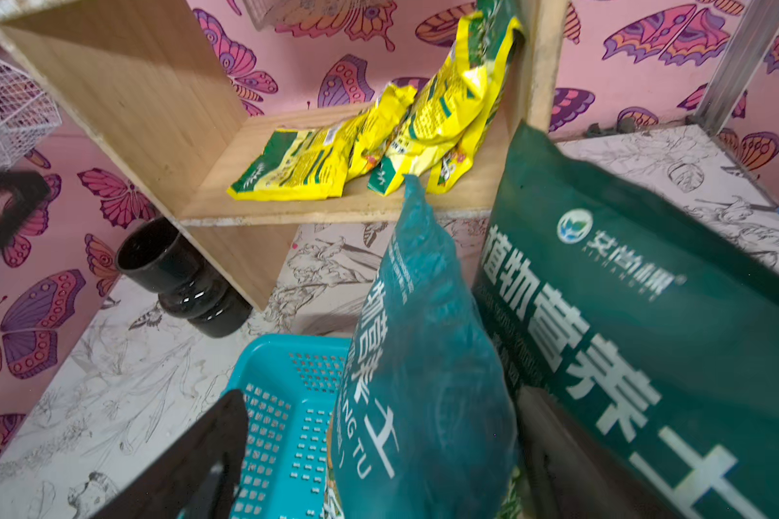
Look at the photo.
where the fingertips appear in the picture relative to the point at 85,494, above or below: Above.
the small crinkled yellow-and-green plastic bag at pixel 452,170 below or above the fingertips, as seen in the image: Above.
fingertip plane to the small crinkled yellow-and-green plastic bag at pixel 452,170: 23 cm.
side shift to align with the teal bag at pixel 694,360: Right by 11 cm.
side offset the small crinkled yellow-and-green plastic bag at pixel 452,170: Right by 6 cm.
